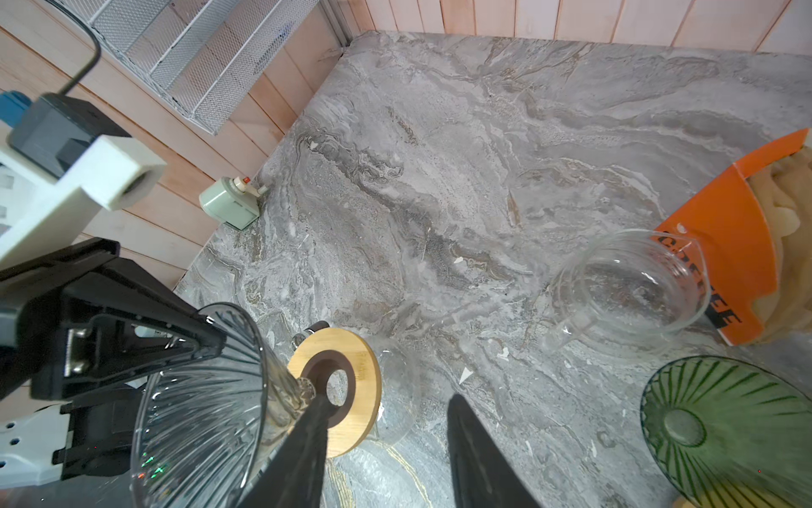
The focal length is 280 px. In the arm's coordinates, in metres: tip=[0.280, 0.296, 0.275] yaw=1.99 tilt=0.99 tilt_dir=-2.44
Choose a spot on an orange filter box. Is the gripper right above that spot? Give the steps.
Orange filter box: pixel (720, 217)
Spot straight below the gripper: (476, 402)
Error right in the picture ≈ 0.212 m
Error up in the picture ≈ 0.121 m
Picture right, in the arm's axes = (cos(yaw), sin(yaw)) = (cos(1.99), sin(1.99)) = (-0.407, 0.913)
Picture up, in the arm's axes = (-sin(yaw), cos(yaw)) = (-0.913, -0.407)
Move = error right * picture right + error up * picture up = 0.212 * (-0.407, 0.913) + 0.121 * (-0.913, -0.407) = (-0.197, 0.144) m
Target = tip + move = (0.280, 0.296) + (-0.197, 0.144) = (0.083, 0.440) m
Distance to move = sqrt((-0.197)^2 + 0.144^2) = 0.244 m
Lined up (within 0.02 m)? 0.244 >= 0.02, so no
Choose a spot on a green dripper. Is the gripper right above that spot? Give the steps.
Green dripper: pixel (709, 436)
Spot straight below the gripper: (476, 402)
Error right in the picture ≈ 0.184 m
Error up in the picture ≈ -0.024 m
Picture right, in the arm's axes = (cos(yaw), sin(yaw)) = (cos(1.99), sin(1.99)) = (-0.407, 0.913)
Picture up, in the arm's axes = (-sin(yaw), cos(yaw)) = (-0.913, -0.407)
Move = error right * picture right + error up * picture up = 0.184 * (-0.407, 0.913) + (-0.024) * (-0.913, -0.407) = (-0.053, 0.178) m
Target = tip + move = (0.280, 0.296) + (-0.053, 0.178) = (0.227, 0.474) m
Distance to move = sqrt((-0.053)^2 + 0.178^2) = 0.186 m
Lined up (within 0.02 m)? 0.186 >= 0.02, so no
